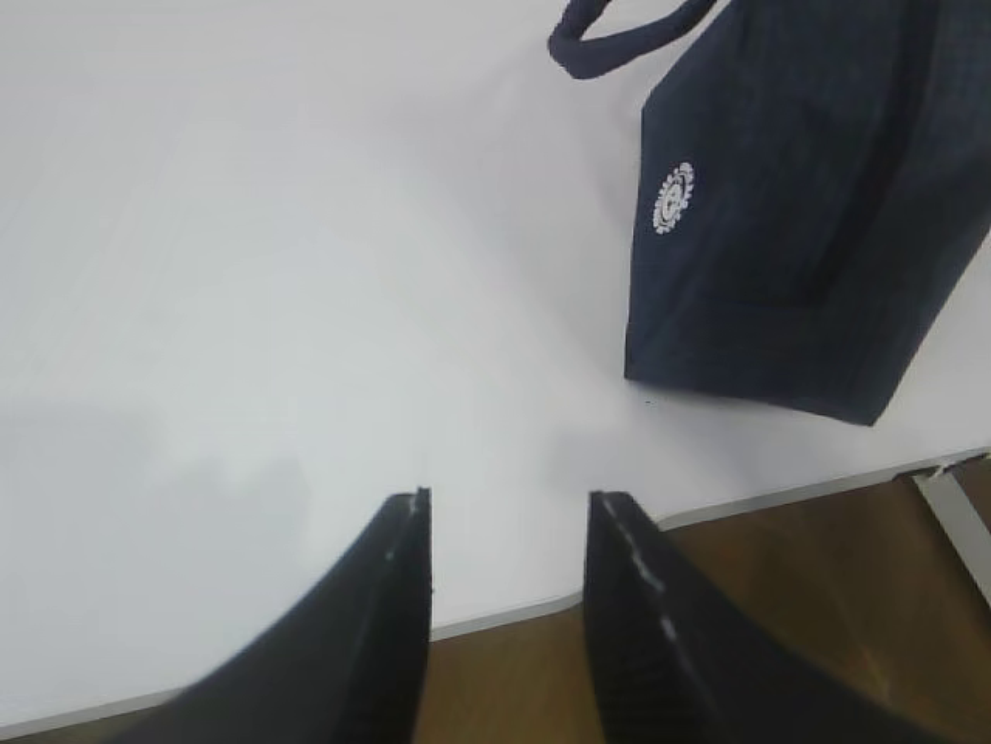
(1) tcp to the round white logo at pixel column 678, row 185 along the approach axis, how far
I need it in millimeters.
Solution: Approx. 252 millimeters.
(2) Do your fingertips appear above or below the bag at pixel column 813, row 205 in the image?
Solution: Below.
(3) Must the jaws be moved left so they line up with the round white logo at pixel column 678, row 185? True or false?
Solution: False.
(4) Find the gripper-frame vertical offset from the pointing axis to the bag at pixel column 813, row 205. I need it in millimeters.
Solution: 22 millimeters up.
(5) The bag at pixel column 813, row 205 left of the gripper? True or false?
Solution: False.
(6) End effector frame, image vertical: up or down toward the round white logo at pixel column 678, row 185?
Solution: Up.
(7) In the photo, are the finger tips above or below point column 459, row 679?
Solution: Above.
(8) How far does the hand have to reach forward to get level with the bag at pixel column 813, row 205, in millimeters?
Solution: Approx. 171 millimeters.
